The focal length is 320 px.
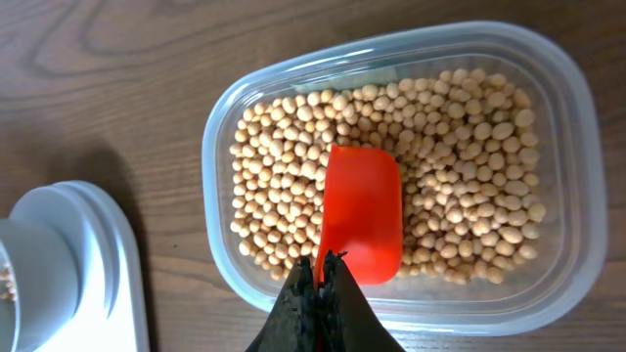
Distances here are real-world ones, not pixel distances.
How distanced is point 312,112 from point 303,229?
0.192 ft

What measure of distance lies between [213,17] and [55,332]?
0.900ft

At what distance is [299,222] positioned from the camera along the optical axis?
0.521 ft

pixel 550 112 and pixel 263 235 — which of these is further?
pixel 263 235

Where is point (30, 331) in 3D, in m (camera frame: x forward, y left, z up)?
(0.216, 0.192, -0.108)

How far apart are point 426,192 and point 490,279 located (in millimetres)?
43

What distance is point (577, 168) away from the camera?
105mm

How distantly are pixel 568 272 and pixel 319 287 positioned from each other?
0.085 metres

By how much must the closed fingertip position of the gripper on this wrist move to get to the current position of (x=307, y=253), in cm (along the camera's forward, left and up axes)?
(6.3, 0.1, -0.5)

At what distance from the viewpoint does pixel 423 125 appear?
5.70 inches

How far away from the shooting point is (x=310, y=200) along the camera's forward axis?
0.159 m

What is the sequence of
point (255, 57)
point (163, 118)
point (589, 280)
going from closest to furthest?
point (589, 280)
point (255, 57)
point (163, 118)

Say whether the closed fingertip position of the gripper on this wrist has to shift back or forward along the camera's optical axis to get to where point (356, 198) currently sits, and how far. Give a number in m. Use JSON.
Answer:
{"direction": "forward", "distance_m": 0.029}

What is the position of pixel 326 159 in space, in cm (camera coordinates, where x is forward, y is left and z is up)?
(15.4, -0.8, 0.7)

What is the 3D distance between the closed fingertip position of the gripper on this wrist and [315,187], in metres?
0.069

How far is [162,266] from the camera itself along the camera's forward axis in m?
0.271

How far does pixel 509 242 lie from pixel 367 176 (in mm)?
65

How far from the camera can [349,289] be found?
0.073 meters

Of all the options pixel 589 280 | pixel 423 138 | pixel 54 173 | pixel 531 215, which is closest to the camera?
pixel 589 280

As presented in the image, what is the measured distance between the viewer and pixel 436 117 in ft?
0.465

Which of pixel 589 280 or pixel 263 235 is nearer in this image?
pixel 589 280

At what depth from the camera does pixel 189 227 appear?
0.259 m

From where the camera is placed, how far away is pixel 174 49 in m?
0.260

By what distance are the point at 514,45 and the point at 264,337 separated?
0.122 m

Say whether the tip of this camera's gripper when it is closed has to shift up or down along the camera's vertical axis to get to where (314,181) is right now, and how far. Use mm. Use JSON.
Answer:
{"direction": "up", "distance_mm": 31}

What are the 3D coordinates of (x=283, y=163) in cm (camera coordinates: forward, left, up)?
(16.2, 1.4, 0.5)
